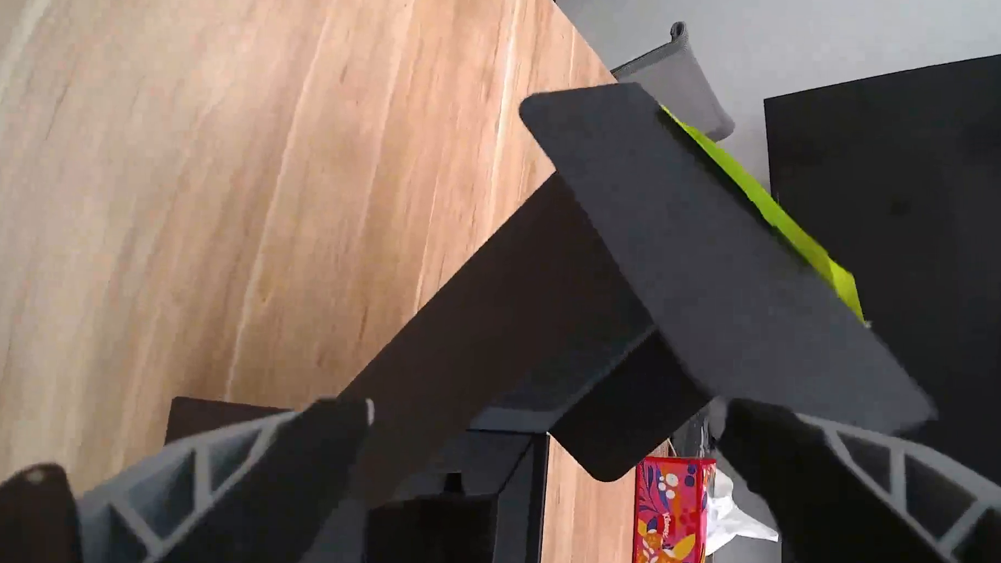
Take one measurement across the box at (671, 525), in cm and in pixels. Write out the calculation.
Real size ≈ 12.4 cm
Endpoints: (634, 524), (706, 527)
Size in pixels = √((706 - 634)² + (527 - 524)²) = 72 px
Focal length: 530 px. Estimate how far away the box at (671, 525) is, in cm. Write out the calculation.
Distance from the camera = focal length · real size / size in pixels = 530 · 12.4 / 72 = 91.3 cm
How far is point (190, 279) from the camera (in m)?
0.338
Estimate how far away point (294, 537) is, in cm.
8.1
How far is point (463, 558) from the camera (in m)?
0.366
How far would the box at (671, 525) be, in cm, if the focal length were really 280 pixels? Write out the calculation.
Distance from the camera = focal length · real size / size in pixels = 280 · 12.4 / 72 = 48.2 cm
